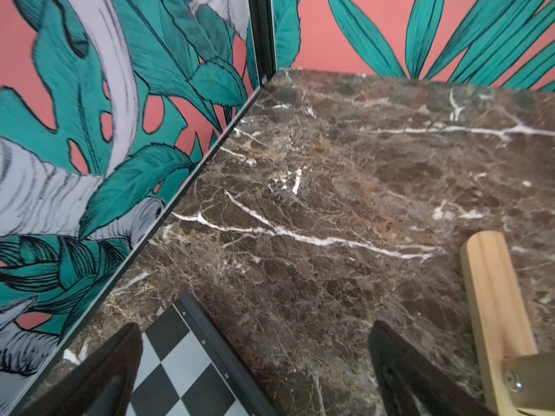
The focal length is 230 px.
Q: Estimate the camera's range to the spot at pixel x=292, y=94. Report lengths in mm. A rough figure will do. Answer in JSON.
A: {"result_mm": 404}
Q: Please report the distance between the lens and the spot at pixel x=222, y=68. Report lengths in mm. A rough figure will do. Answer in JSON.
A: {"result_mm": 392}
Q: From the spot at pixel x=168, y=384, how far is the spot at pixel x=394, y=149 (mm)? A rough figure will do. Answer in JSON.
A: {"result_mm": 330}
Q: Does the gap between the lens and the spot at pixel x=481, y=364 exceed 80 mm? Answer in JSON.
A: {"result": true}
